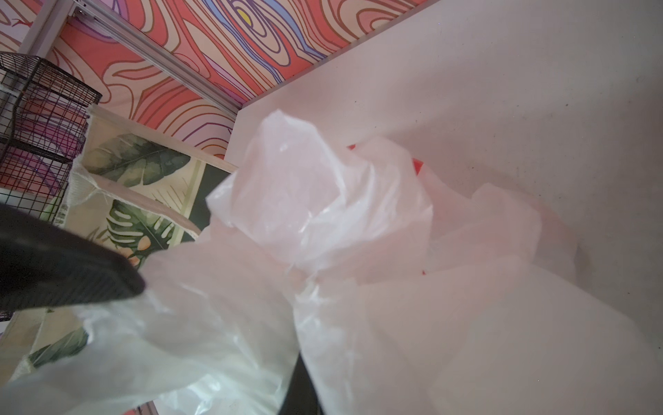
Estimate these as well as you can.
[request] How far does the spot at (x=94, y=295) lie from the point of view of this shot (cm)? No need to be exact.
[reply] The z-distance from the camera to the spot at (x=94, y=295) is 6 centimeters.
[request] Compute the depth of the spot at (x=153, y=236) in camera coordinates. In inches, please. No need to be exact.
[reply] From the viewpoint of this photo, the spot at (x=153, y=236) is 11 inches away.
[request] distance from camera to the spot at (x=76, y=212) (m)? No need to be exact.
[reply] The range from the camera to the spot at (x=76, y=212) is 0.21 meters.
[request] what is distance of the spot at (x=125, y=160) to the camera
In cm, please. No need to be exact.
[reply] The spot at (x=125, y=160) lies at roughly 24 centimeters from the camera.
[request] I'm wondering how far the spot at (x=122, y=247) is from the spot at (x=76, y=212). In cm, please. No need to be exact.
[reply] Taking depth into account, the spot at (x=76, y=212) and the spot at (x=122, y=247) are 6 centimeters apart.
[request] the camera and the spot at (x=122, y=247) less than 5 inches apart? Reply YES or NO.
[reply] NO
